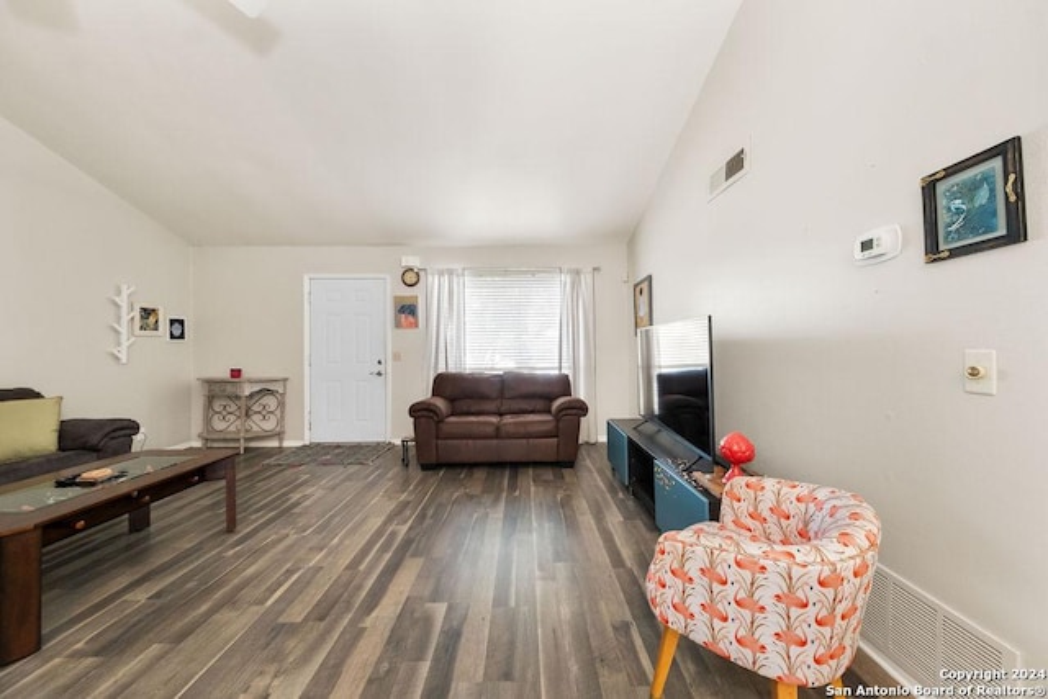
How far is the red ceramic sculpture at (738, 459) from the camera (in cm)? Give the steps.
Edges: (731, 432), (731, 479)
Real size: about 21.1 cm
Apparent size = 479 - 432 = 47 px
Focal length: about 400 px
Depth = focal length * real size / apparent size = 400 * 21.1 / 47 = 179.6 cm
